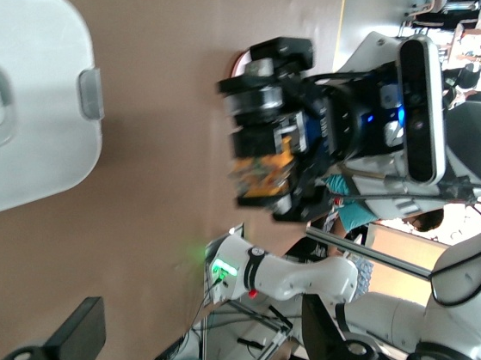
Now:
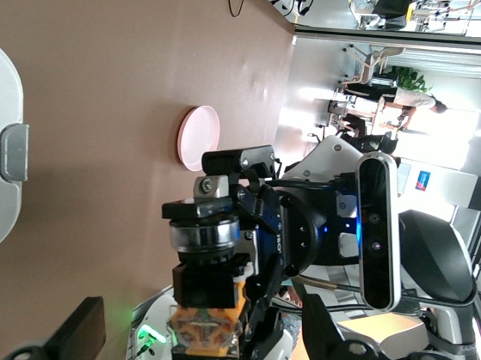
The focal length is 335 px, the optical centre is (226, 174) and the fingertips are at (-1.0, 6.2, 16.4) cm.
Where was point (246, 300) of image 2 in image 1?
[292, 159]
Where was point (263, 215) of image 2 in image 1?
[305, 97]
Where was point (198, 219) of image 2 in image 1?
[246, 87]
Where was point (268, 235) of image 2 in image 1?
[312, 121]
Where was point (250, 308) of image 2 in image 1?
[296, 168]
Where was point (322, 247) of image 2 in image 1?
[367, 138]
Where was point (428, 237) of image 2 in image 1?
out of view
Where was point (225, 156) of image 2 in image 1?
[267, 45]
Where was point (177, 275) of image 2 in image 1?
[236, 135]
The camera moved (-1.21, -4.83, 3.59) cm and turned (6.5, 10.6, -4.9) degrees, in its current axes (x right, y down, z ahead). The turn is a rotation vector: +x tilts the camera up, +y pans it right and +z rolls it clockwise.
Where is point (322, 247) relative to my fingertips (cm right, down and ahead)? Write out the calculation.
In image 1: (367, 138)
Lens distortion: small
Without the rotation = (367, 138) rotated by (-6.5, -10.6, 4.9) degrees = (299, 186)
Shift in y = 186 - 247 = -61 px
Pixels from centre = 186 - 174 = 12 px
Depth = (focal length * move down - pixels from centre * move ahead) / shift = (335 * (-4.83) - 12 * 3.59) / (-61) = (-1618.05 - 43.08) / (-61) = -1661.13 / (-61) = 27.2 cm
Right of the camera = (x - centre x) * depth / focal length = (322 - 226) * 27.2 / 335 = 7.8 cm
Down from the camera = (y - centre y) * depth / focal length = (247 - 174) * 27.2 / 335 = 5.9 cm
From the fingertips = (right, down, depth) - fingertips = (7.8, 5.9, 27.2) - (-1.0, 6.2, 16.4) = (8.8, -0.3, 10.8) cm
Between the fingers? no
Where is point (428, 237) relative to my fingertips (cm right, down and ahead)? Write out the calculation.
In image 1: out of view, so can't triangulate
Depth by eye ≈ 29.6 cm
Right of the camera ≈ 18.0 cm
Down from the camera ≈ 5.6 cm
From the fingertips = (right, down, depth) - fingertips = (18.0, 5.6, 29.6) - (-1.0, 6.2, 16.4) = (19.0, -0.6, 13.2) cm
Between the fingers? no
